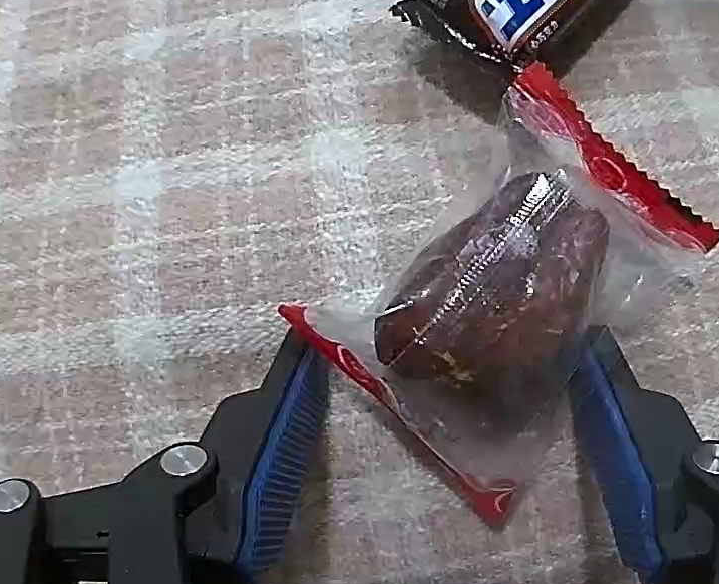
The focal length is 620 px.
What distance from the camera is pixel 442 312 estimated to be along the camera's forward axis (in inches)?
4.35

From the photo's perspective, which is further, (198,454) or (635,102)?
(635,102)

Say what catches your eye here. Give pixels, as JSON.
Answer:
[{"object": "clear-wrapped dark date", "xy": [492, 288]}]

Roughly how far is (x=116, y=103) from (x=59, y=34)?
3.5cm

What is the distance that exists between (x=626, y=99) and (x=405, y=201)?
0.205 ft

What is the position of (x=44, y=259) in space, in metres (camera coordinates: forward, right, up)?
(0.136, -0.077, 0.005)

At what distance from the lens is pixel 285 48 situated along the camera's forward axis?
0.146 metres

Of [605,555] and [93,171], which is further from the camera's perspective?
[93,171]

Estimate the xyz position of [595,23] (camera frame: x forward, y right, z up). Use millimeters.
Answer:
(144, 62, 70)

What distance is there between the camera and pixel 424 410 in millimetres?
116

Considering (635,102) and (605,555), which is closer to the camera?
(605,555)

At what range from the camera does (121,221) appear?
0.137m

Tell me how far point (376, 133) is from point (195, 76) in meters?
0.049

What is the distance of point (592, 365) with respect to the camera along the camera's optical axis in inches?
4.07

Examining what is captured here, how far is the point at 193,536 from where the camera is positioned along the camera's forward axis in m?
0.075

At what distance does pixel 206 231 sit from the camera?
13.6cm

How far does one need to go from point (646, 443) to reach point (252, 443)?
0.057 meters

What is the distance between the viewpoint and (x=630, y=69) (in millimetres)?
140
